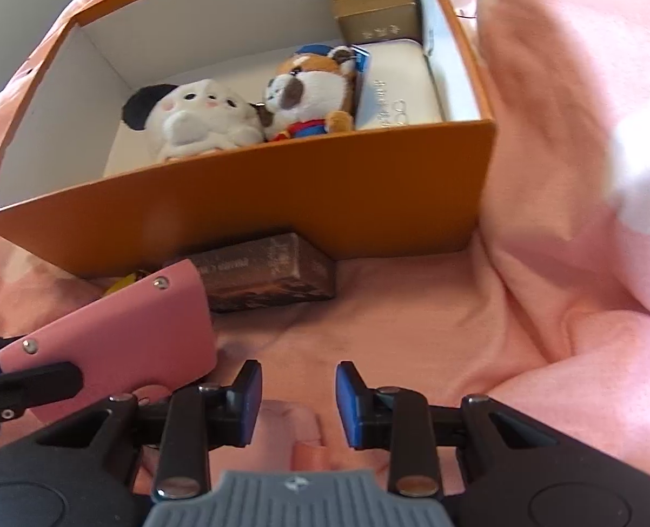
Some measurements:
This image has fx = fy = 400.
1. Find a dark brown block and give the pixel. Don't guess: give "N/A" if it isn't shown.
269,272
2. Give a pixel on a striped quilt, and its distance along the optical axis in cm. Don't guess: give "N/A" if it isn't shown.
N/A
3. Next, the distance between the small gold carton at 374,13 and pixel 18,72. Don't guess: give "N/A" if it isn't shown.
58 cm
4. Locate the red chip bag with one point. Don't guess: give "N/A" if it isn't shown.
N/A
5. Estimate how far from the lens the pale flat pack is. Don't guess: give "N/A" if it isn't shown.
25 cm
